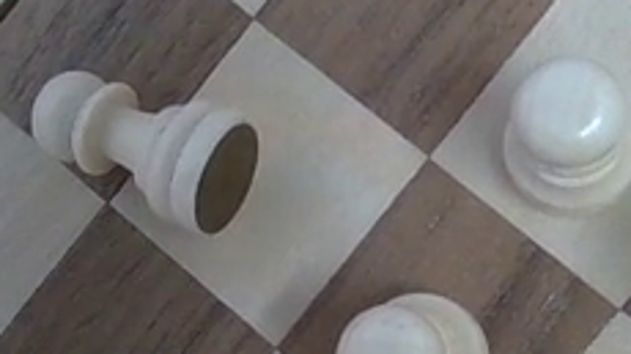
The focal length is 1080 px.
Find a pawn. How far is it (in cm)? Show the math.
Position in the image: (187, 157)
Edges: (35, 111), (251, 183)
Size in pixels = √((251 − 35)² + (183 − 111)²) = 228 px
Real size ≈ 2.8 cm
Distance = focal length × real size ÷ size in pixels = 1080 × 2.8 ÷ 228 = 13.3 cm
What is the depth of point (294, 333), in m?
0.134
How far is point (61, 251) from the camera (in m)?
0.140
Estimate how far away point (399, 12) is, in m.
0.135
